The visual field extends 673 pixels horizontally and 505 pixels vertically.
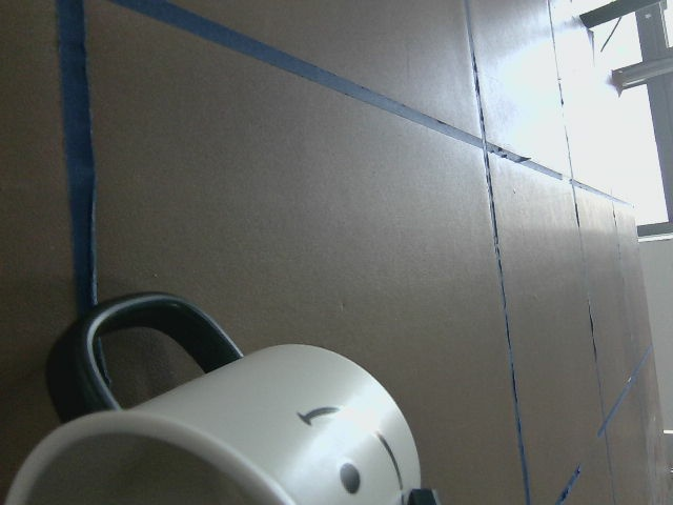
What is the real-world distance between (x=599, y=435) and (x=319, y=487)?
78.0cm

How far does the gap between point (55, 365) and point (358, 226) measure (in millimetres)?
198

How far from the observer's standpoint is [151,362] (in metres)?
0.187

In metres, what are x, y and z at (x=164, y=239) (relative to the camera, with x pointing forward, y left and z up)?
(0.198, 0.070, 0.006)

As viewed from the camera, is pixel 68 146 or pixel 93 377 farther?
pixel 68 146

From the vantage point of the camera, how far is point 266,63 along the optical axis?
25.7 centimetres

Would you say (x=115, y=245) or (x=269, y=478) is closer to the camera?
(x=269, y=478)

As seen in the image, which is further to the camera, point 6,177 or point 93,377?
point 6,177

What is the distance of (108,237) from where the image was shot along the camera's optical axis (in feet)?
0.590

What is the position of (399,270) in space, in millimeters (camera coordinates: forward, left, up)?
(339, -43, -11)

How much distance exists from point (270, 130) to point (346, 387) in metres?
0.153

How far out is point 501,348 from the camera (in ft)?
1.559

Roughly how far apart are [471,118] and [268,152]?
0.296 m

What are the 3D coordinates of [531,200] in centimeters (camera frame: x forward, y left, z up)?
(60.5, -24.2, 6.7)

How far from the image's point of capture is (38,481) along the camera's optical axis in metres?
0.121

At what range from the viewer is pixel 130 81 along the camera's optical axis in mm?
194

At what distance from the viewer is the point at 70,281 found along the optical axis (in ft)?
0.551

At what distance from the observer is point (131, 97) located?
194 mm

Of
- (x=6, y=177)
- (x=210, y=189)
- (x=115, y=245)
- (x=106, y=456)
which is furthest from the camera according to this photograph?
(x=210, y=189)

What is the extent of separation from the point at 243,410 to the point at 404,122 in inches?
11.59

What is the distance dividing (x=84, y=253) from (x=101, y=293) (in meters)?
0.015

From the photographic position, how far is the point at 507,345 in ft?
1.605

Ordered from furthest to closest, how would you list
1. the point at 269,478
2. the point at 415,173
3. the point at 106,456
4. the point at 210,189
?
the point at 415,173 > the point at 210,189 > the point at 106,456 > the point at 269,478
